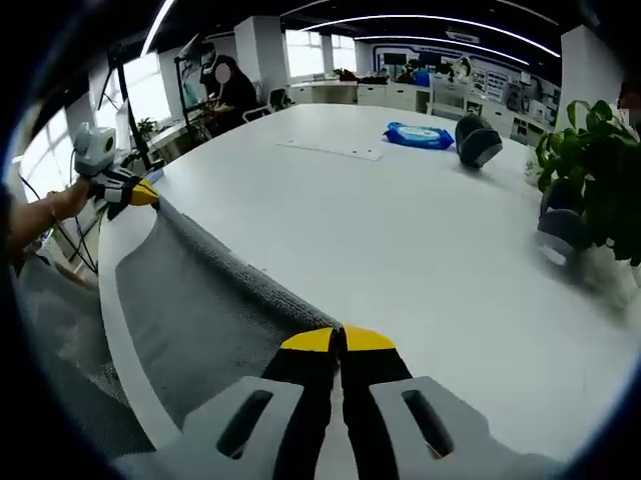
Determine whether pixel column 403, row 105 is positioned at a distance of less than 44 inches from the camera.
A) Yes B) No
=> B
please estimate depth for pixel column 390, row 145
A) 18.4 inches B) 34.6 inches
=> A
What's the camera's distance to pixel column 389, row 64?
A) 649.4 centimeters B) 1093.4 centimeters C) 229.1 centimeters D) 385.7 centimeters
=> D
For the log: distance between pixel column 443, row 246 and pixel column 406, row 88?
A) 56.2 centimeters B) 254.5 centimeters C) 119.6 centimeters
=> B
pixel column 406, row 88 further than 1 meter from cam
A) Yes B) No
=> A
